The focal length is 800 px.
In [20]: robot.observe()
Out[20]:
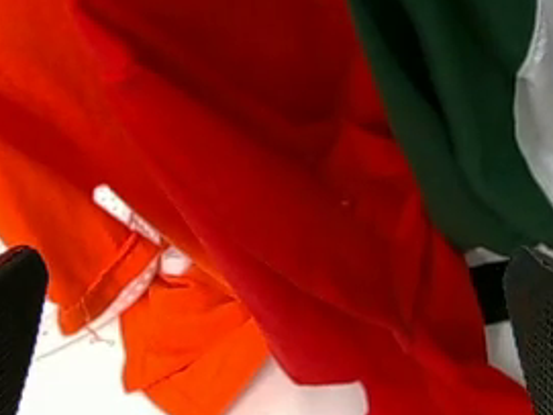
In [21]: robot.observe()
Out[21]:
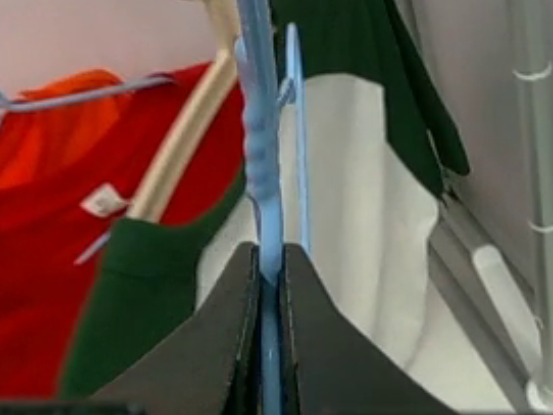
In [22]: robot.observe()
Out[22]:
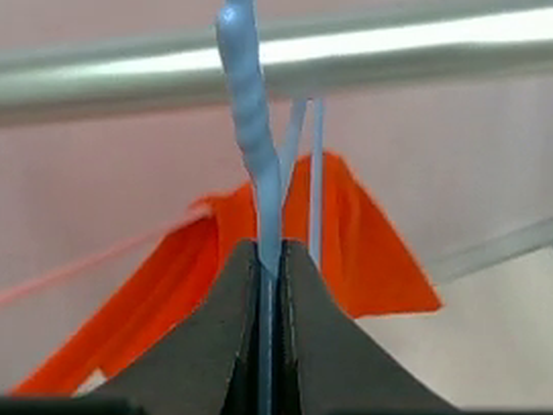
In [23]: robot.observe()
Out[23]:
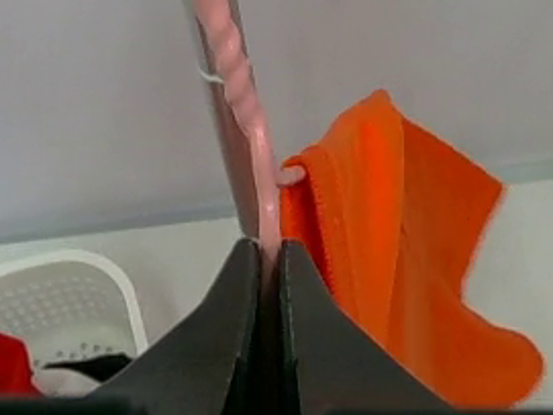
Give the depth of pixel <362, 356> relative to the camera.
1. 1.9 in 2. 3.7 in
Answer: 2
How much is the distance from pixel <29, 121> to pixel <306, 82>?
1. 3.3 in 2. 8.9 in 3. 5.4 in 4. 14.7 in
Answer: 2
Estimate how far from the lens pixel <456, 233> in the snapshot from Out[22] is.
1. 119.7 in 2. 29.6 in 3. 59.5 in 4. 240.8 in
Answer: 2
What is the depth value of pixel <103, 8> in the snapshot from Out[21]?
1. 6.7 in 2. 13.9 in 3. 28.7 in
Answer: 3
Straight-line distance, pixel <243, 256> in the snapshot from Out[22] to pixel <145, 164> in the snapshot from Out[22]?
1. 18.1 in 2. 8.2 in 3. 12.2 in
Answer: 1
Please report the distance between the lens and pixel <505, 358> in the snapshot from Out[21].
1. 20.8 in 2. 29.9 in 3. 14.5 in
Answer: 2
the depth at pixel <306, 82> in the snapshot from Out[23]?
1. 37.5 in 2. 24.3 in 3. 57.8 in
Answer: 2
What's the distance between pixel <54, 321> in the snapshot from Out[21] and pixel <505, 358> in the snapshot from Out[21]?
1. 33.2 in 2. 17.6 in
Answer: 2
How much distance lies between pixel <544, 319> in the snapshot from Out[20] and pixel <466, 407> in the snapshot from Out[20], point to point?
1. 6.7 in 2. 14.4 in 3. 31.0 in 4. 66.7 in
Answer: 2
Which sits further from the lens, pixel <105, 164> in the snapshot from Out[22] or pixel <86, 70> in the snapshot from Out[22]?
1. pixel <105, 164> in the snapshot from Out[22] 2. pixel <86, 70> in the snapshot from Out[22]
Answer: 1
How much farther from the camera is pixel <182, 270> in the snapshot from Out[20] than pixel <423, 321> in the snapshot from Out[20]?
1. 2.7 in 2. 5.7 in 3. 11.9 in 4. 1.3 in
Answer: 2
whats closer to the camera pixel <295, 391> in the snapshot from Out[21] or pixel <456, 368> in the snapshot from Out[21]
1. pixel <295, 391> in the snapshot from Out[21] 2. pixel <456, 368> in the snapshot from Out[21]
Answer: 1
